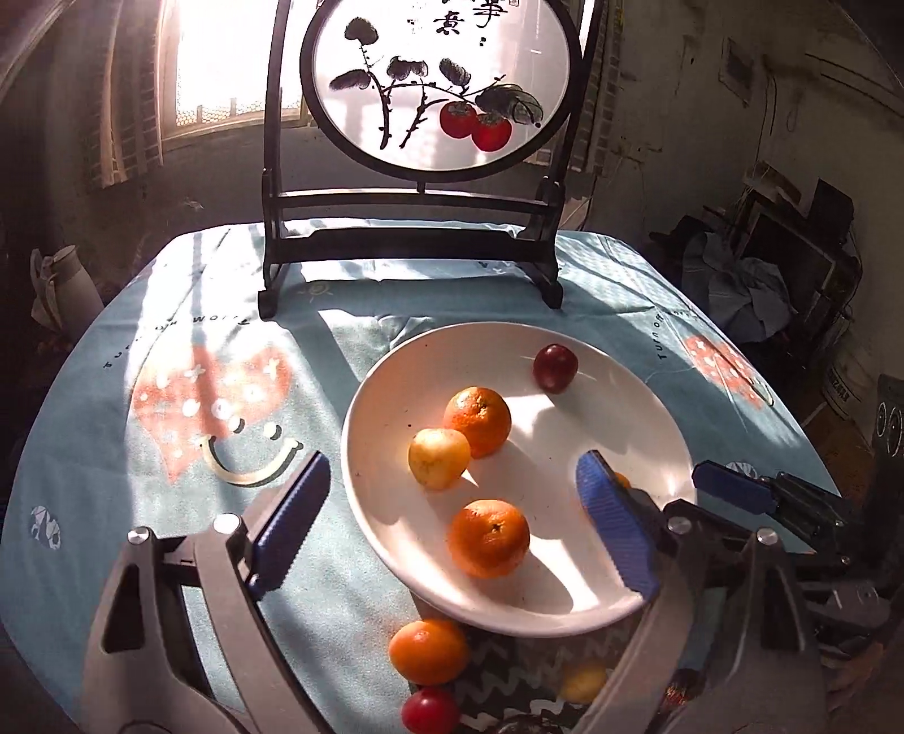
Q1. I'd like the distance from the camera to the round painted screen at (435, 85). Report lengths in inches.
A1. 11.2 in

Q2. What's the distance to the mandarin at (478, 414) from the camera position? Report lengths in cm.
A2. 21.8 cm

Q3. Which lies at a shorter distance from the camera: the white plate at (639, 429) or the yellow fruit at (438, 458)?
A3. the yellow fruit

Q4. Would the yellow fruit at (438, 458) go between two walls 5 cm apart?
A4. yes

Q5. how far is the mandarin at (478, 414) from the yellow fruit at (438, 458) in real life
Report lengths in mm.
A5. 41 mm

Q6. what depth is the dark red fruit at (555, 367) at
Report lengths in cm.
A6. 28.2 cm

